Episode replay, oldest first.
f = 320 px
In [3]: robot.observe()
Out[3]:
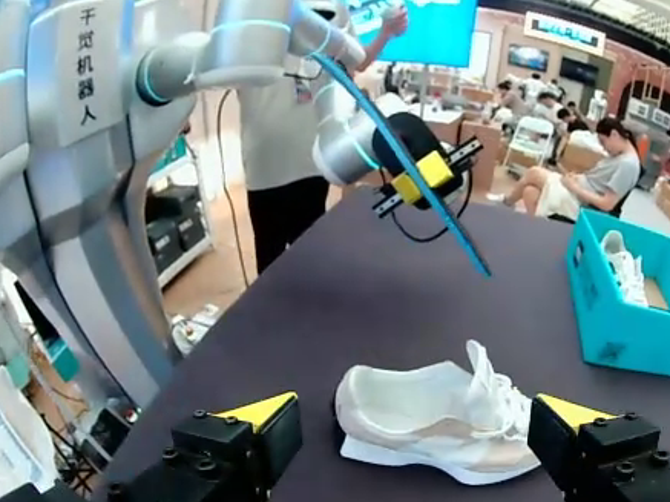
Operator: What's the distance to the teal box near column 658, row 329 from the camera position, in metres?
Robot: 0.296 m
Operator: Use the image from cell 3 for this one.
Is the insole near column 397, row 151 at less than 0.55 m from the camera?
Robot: yep
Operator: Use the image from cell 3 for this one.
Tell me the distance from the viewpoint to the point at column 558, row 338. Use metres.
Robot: 0.447 m
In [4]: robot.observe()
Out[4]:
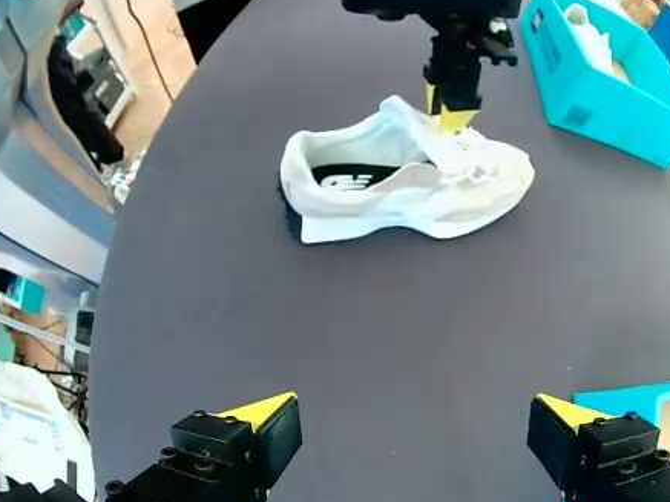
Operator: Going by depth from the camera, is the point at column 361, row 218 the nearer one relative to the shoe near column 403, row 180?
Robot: nope
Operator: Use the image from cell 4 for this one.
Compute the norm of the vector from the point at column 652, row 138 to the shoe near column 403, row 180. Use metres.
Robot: 0.480 m
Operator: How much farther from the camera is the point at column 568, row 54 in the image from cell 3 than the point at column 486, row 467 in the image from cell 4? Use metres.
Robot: 4.233 m
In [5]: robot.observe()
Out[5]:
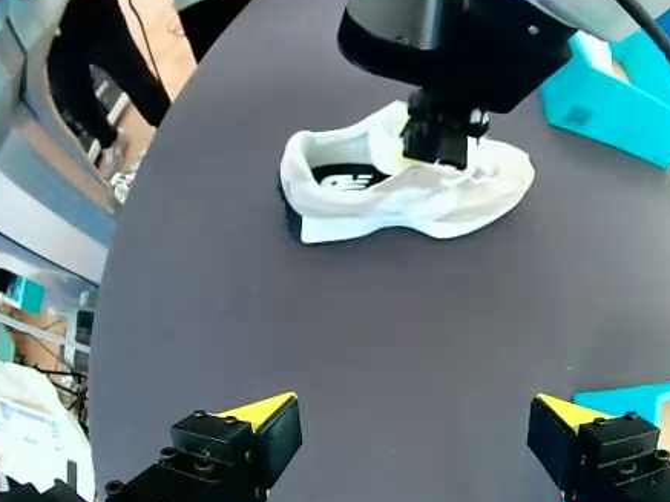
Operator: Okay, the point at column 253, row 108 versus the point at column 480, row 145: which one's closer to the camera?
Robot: the point at column 480, row 145
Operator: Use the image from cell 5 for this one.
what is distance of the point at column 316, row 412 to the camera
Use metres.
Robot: 0.305 m
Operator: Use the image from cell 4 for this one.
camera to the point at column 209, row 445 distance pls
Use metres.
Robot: 0.070 m
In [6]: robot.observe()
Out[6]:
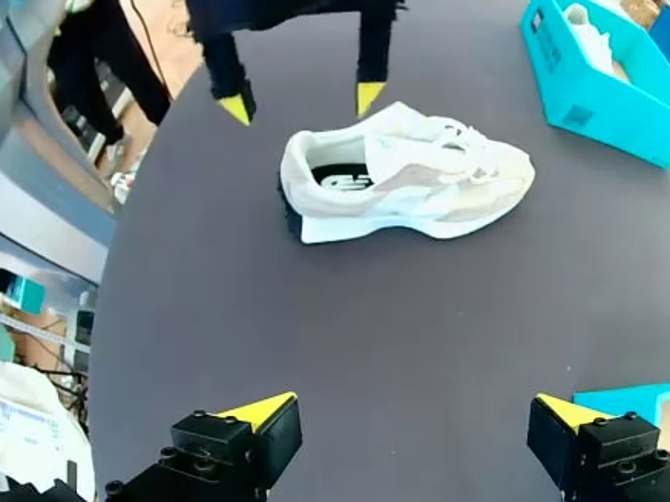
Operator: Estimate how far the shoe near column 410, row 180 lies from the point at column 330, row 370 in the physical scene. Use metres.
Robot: 0.203 m
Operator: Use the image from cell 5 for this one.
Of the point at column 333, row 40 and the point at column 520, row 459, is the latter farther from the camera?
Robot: nope
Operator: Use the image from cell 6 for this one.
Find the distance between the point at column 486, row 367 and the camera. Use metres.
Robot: 0.299 m
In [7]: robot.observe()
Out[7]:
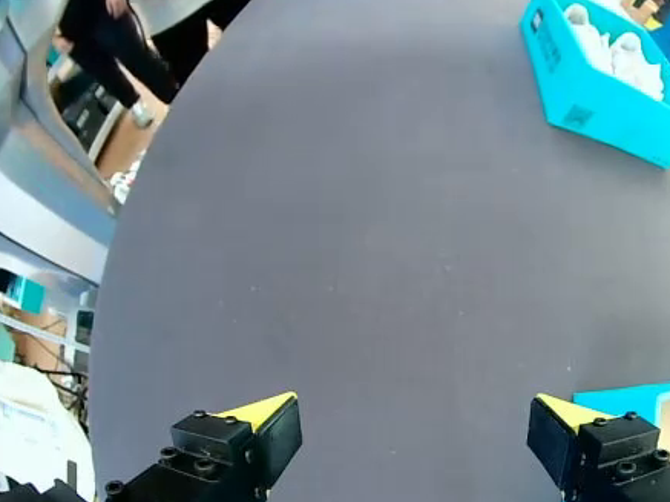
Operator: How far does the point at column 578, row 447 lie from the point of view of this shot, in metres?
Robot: 0.056 m
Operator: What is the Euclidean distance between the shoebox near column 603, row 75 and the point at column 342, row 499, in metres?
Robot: 0.623 m
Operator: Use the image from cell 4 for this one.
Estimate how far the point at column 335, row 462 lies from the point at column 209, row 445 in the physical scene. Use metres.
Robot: 0.272 m
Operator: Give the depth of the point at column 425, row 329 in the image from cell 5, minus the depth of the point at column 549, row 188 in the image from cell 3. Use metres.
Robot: -1.341 m
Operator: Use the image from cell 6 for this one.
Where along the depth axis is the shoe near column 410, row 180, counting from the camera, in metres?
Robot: 0.278 m
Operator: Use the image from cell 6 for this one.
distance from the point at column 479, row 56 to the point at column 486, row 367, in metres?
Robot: 0.530 m
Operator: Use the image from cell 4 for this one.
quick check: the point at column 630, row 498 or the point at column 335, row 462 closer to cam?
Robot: the point at column 630, row 498
